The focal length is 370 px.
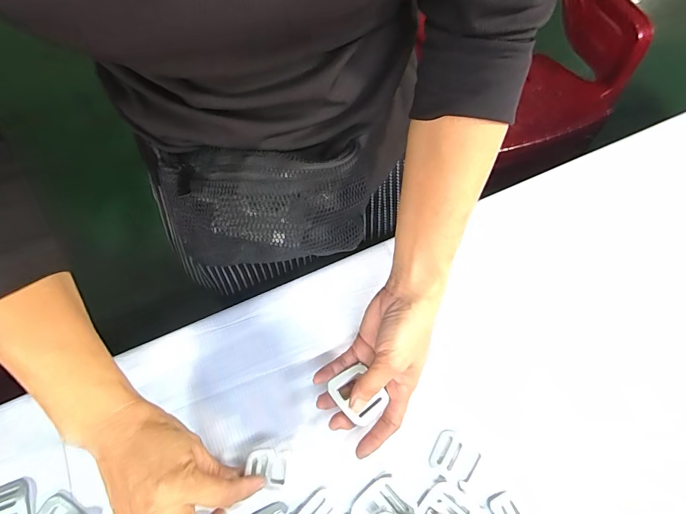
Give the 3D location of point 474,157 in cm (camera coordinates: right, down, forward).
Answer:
(9.7, -7.3, 27.4)

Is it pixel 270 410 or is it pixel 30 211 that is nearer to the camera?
pixel 30 211

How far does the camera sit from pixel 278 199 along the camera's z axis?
0.29 m

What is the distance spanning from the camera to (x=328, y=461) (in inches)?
13.18

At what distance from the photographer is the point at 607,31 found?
2.881ft

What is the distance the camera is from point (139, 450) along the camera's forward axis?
0.26 metres

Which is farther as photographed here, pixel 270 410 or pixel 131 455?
pixel 270 410

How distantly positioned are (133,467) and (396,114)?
0.36 metres

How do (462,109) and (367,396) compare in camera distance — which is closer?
(462,109)

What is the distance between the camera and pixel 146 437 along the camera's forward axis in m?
0.27

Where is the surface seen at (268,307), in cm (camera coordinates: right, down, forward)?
(-8.0, 5.5, 40.0)

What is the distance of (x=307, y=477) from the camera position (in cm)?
32.9

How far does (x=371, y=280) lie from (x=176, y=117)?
0.24m

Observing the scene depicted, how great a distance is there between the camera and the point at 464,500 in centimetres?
31.4

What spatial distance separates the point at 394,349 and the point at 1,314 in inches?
10.53

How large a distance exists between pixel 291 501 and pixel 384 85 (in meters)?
0.36

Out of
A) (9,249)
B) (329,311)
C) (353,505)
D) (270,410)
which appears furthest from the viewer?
(329,311)

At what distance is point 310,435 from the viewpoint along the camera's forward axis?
34.4 cm

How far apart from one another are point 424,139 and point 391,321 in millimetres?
145

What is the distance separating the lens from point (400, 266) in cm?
31.1

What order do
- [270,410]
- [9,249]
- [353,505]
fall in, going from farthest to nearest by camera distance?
[270,410] > [353,505] > [9,249]

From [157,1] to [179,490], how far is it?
0.946 ft

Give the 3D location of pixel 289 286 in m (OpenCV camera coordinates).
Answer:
(-0.060, 0.033, 0.415)
